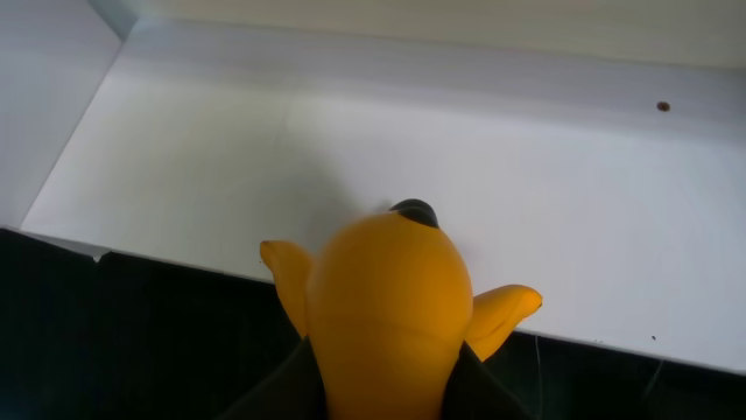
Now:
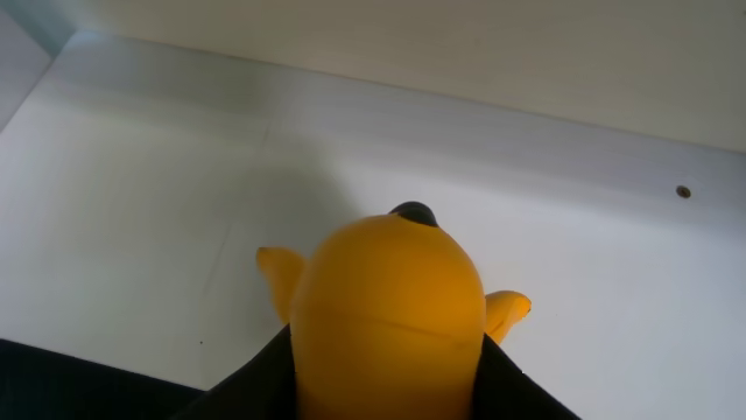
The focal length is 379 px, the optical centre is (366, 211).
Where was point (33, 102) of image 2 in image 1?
[111, 77]
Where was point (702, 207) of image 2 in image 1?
[681, 118]
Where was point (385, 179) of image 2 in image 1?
[396, 114]
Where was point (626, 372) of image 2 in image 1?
[605, 252]
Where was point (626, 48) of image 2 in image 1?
out of view
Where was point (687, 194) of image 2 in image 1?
[666, 108]
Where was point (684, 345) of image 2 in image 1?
[657, 230]
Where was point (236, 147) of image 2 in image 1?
[272, 99]
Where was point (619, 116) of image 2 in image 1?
[602, 45]
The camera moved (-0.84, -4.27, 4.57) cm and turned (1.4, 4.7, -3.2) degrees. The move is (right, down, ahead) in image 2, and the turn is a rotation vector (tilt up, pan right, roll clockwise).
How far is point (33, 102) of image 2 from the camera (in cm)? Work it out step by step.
Match in image 1: (111, 77)
Lens distortion: small
Corrected for the turn = (111, 77) rotated by (-1.4, -4.7, 3.2) degrees = (74, 64)
Disparity in x = 74 - 33 = 41 px
Pixels from centre = 74 - 366 = -292 px
Depth = (focal length × move right - pixels from centre × move ahead) / disparity = (379 × (-0.84) - (-292) × 4.57) / 41 = (-318.36 - (-1334.44)) / 41 = 1016.08 / 41 = 24.8 cm
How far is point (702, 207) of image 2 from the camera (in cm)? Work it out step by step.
Match in image 1: (681, 118)
Lens distortion: small
Corrected for the turn = (681, 118) rotated by (-1.4, -4.7, 3.2) degrees = (634, 149)
Disparity in x = 634 - 702 = -68 px
Pixels from centre = 634 - 366 = 268 px
Depth = (focal length × move right - pixels from centre × move ahead) / disparity = (379 × (-0.84) - 268 × 4.57) / (-68) = (-318.36 - 1224.76) / (-68) = -1543.12 / (-68) = 22.7 cm
